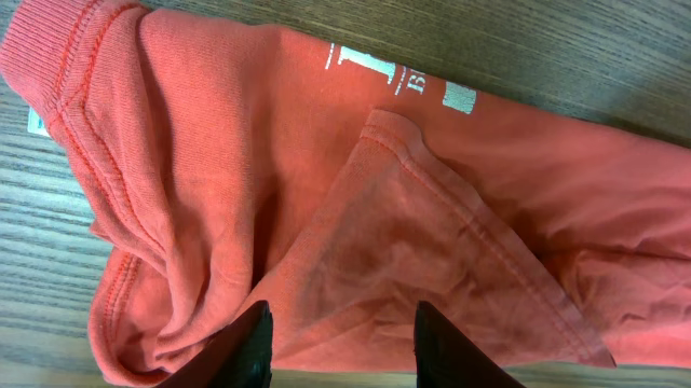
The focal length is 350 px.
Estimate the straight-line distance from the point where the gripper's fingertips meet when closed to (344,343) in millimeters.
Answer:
87

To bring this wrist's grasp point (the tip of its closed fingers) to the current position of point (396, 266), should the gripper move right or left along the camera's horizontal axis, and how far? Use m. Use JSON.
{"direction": "right", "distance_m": 0.024}

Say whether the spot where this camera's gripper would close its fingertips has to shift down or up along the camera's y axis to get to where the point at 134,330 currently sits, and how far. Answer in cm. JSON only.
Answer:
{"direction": "down", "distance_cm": 2.9}

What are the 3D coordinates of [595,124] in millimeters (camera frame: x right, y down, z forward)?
(122, -35, 170)

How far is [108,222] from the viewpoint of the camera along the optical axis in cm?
13.2

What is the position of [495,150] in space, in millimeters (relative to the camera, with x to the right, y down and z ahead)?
(69, -21, 162)

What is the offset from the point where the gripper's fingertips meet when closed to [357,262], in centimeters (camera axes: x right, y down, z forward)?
(0.6, -0.3, 6.2)

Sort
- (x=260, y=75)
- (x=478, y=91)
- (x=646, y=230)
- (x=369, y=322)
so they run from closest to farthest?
1. (x=260, y=75)
2. (x=478, y=91)
3. (x=369, y=322)
4. (x=646, y=230)

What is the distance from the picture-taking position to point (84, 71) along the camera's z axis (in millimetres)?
113

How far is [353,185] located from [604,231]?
0.150 m

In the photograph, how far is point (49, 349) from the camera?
0.187 meters

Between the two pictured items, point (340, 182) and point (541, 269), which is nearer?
point (340, 182)

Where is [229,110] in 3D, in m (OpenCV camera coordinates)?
(-0.041, -0.030, 0.123)

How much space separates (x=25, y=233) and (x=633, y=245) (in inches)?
12.20

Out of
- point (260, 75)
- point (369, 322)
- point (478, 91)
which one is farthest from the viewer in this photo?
point (369, 322)

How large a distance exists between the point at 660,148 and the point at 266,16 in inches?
7.88

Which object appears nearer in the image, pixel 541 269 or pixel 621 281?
pixel 541 269

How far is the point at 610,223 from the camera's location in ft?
0.630

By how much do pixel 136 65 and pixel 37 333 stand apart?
0.532 ft

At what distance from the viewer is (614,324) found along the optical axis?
0.662ft

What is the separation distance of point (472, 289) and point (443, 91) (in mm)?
97

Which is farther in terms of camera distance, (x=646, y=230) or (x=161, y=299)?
(x=646, y=230)

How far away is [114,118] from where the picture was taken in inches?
4.65

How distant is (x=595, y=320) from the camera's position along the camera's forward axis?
19.8cm

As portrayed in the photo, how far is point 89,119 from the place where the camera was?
11.9 centimetres

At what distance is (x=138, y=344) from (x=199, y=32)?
0.468ft

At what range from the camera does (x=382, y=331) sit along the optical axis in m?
0.174
